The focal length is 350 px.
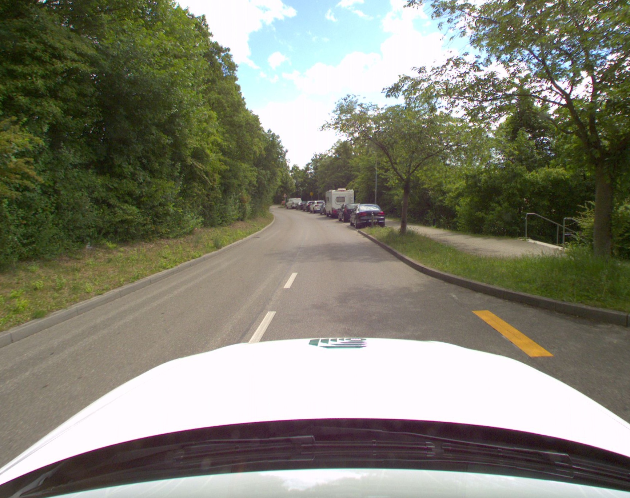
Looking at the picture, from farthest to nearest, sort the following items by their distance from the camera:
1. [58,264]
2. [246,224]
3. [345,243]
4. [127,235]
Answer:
1. [246,224]
2. [345,243]
3. [127,235]
4. [58,264]

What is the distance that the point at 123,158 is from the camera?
9.85 m

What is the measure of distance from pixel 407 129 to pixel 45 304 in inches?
376

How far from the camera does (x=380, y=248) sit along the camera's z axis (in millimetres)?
12138

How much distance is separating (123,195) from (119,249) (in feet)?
4.79

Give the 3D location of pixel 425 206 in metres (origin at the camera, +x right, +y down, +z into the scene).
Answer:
(8.07, -3.08, 25.01)

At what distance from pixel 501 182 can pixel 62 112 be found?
48.2 ft

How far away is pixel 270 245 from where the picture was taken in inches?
551

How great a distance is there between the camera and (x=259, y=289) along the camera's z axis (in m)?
6.97

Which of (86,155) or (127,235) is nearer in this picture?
(86,155)

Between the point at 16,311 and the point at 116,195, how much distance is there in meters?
5.40

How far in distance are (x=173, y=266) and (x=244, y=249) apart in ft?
15.0

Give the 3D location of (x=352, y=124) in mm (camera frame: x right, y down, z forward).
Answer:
(1310, -4268, 11769)

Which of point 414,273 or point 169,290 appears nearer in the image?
point 169,290

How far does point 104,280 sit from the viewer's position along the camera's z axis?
271 inches

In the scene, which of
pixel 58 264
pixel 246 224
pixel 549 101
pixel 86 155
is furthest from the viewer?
pixel 246 224

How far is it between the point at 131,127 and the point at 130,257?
3.21m

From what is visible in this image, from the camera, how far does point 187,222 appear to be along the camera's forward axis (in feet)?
46.3

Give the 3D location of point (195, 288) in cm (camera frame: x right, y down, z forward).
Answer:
(-223, 70, 694)

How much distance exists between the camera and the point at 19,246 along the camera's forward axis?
722 cm

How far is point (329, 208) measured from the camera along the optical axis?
118 feet

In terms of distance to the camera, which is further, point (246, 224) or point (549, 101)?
point (246, 224)

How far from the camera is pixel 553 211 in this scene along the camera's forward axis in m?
14.7
